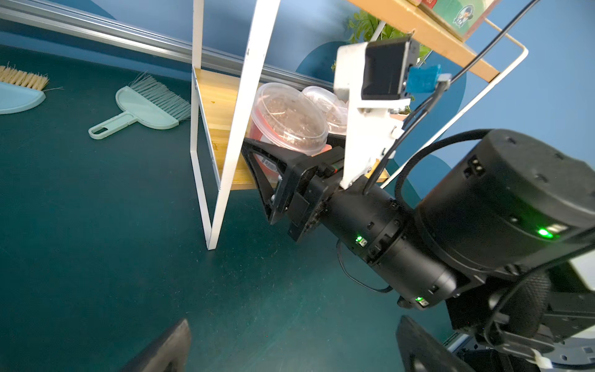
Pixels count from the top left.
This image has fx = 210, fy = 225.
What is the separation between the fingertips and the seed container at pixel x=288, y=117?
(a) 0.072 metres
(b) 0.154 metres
(b)
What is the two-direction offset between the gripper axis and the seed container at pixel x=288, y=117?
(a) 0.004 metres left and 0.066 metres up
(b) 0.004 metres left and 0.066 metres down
(a)
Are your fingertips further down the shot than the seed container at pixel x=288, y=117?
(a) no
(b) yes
(b)
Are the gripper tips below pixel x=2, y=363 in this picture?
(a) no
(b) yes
(a)
